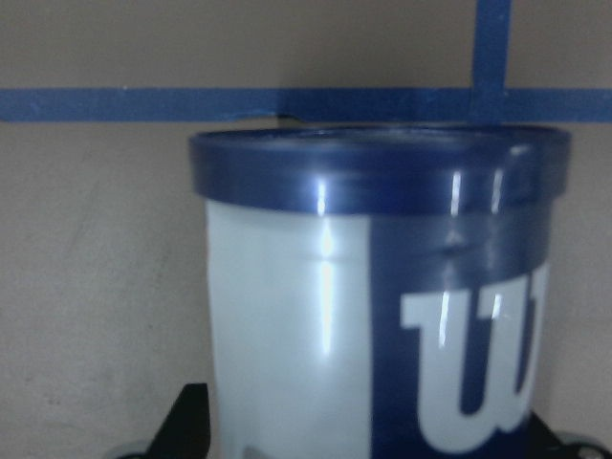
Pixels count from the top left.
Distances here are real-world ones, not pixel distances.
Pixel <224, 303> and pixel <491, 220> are 8 cm apart.
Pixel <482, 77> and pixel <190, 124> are 9 cm apart.
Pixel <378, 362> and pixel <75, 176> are 11 cm apart.
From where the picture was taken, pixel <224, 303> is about 14 cm away.
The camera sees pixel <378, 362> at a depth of 12 cm.
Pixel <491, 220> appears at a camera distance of 13 cm.
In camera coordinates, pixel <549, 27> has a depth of 13 cm.
